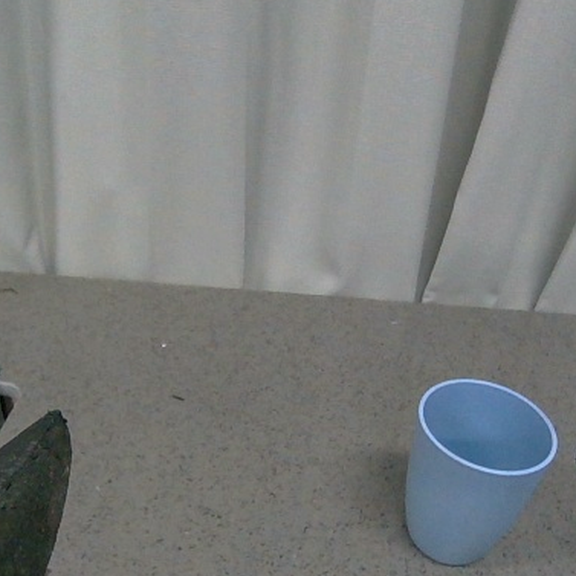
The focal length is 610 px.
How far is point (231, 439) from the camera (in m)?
0.47
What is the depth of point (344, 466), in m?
0.46
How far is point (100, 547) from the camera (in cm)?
38.7
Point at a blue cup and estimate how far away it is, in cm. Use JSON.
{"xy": [483, 451], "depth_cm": 40.1}
